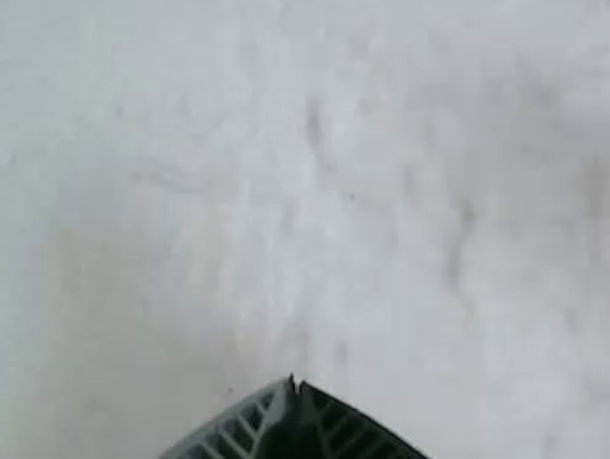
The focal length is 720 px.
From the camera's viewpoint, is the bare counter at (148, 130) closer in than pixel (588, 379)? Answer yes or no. No.
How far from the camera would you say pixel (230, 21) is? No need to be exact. Approx. 199 mm.
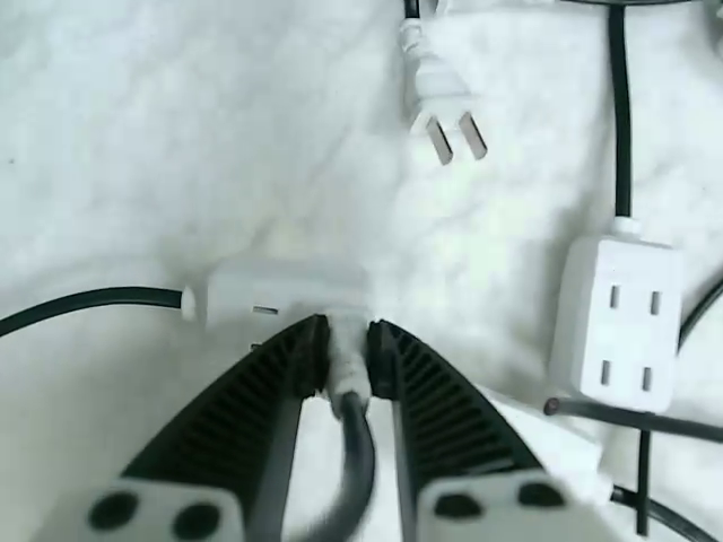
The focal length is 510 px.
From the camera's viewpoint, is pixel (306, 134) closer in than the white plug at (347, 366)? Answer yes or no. No.
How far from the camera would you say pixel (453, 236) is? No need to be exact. Approx. 156 mm.
